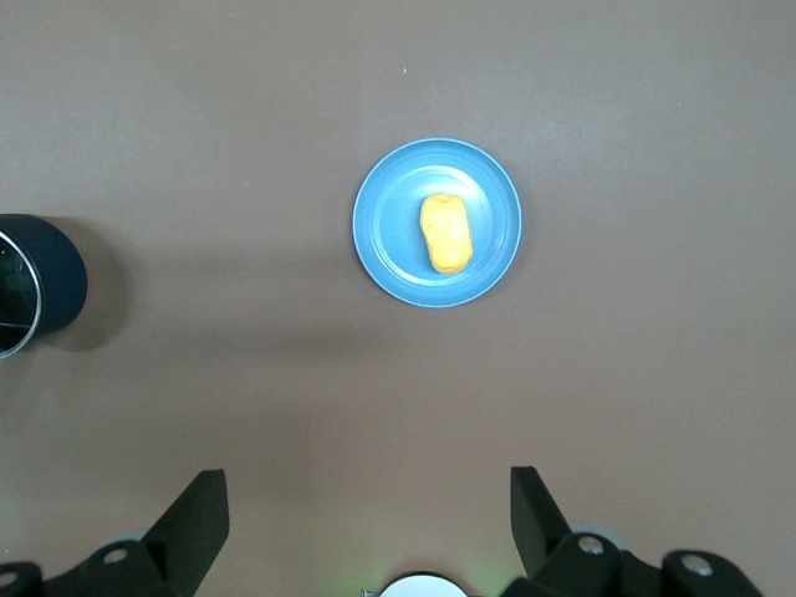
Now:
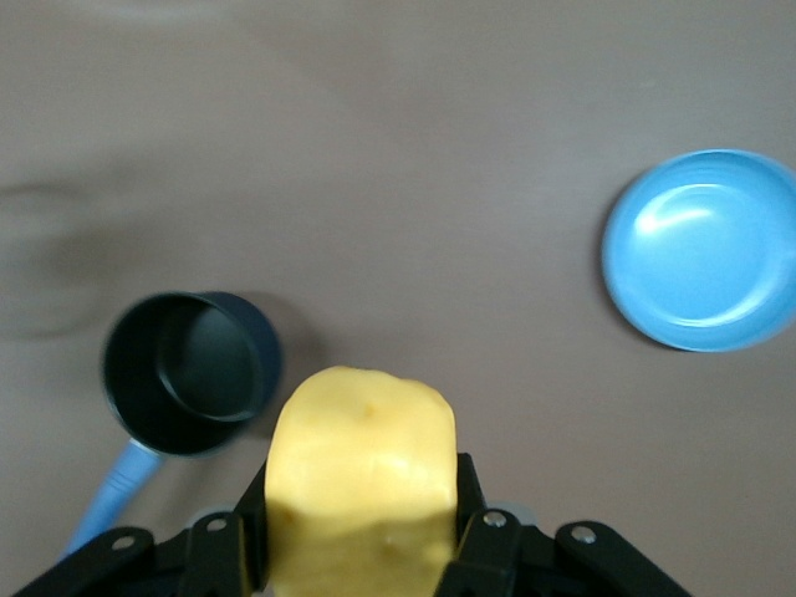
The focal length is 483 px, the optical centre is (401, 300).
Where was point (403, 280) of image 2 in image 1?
[190, 221]
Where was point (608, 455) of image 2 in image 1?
[352, 383]
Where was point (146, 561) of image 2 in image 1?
on the gripper
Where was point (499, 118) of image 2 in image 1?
[276, 86]
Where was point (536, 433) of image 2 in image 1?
[296, 360]
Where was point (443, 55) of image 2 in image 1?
[229, 18]
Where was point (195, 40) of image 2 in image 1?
out of view
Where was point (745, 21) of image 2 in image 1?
[487, 28]
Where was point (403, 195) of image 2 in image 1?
[191, 145]
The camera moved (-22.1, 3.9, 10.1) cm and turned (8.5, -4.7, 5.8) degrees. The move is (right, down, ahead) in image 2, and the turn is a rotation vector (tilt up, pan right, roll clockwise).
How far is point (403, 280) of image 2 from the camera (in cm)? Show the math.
In image 1: (190, 221)
Lens distortion: small
Without the rotation = (190, 221) rotated by (-8.5, 4.7, -5.8) degrees = (234, 313)
Parallax in x = 234 - 403 = -169 px
Pixels from centre = 234 - 401 = -167 px
Depth = (focal length · move right - pixels from centre · move ahead) / parallax = (483 · (-22.1) - (-167) · 10.1) / (-169) = (-10674.3 - (-1686.7)) / (-169) = -8987.6 / (-169) = 53.2 cm
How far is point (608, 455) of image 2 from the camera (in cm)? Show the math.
In image 1: (352, 383)
Lens distortion: small
Without the rotation = (352, 383) rotated by (-8.5, 4.7, -5.8) degrees = (403, 461)
Parallax in x = 403 - 608 = -205 px
Pixels from centre = 403 - 401 = 2 px
Depth = (focal length · move right - pixels from centre · move ahead) / parallax = (483 · (-22.1) - 2 · 10.1) / (-205) = (-10674.3 - 20.2) / (-205) = -10694.5 / (-205) = 52.2 cm
